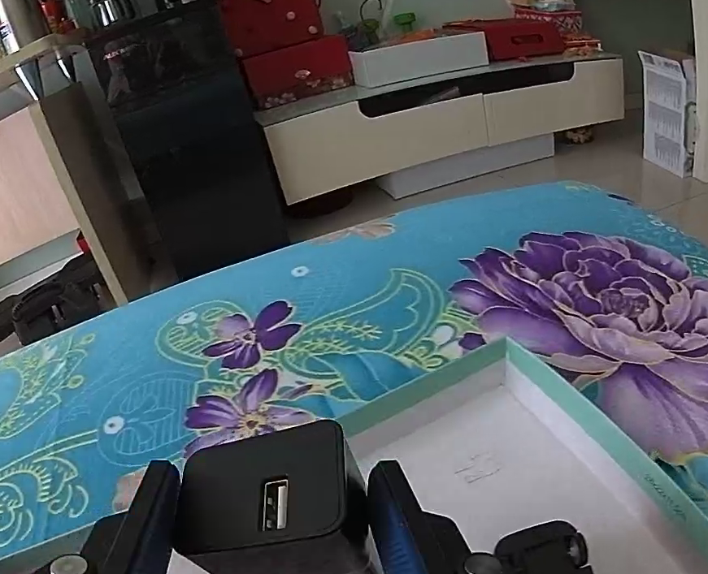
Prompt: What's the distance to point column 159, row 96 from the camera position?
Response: About 105.4 cm

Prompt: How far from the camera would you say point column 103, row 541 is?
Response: About 7.4 cm

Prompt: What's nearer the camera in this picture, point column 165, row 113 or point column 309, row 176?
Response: Point column 165, row 113

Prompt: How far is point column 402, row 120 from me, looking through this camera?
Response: About 132.0 cm

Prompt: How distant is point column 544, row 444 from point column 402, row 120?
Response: About 122.4 cm

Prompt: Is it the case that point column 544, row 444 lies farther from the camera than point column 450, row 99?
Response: No

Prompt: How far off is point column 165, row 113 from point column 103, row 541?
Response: About 117.7 cm

